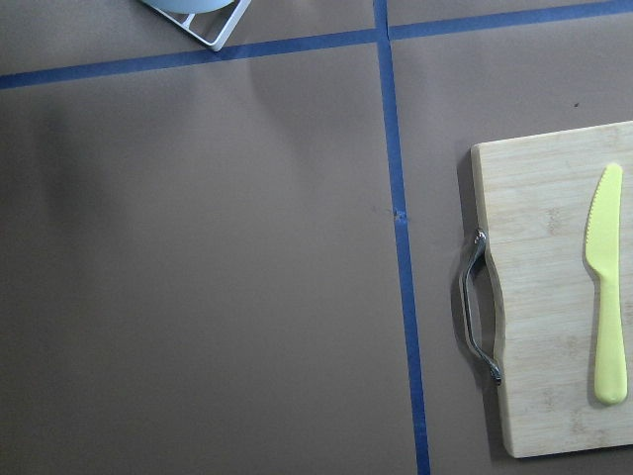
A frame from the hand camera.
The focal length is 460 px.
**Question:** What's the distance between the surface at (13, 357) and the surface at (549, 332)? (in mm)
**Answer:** 418

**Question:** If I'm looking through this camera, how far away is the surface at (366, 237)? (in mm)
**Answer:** 355

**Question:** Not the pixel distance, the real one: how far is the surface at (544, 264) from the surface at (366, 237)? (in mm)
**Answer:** 132

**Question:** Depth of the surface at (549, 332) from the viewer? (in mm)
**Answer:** 343

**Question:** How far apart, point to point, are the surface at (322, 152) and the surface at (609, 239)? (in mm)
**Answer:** 220

